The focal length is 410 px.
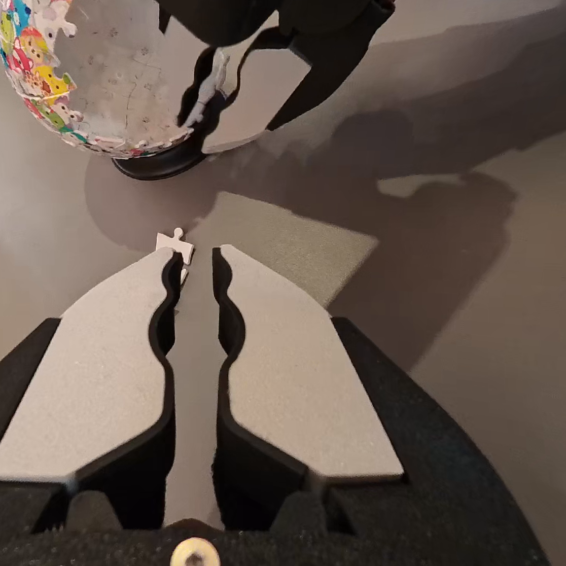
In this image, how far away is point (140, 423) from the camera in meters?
0.067

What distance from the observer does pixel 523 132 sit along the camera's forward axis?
23.3 centimetres

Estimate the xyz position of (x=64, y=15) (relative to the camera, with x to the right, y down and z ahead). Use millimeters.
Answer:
(-94, -114, 157)

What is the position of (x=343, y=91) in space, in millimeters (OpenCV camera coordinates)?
(32, -118, 265)

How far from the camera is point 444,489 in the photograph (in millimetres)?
67

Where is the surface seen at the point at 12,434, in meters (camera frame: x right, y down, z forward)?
(-0.046, 0.025, 0.060)

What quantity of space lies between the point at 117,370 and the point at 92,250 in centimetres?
19.6

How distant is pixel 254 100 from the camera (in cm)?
19.6

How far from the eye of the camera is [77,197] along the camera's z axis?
0.265 metres

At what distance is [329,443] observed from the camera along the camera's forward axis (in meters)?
0.071

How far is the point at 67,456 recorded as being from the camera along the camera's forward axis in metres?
0.059

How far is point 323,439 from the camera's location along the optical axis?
0.232 feet

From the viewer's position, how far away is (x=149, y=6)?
0.552 feet
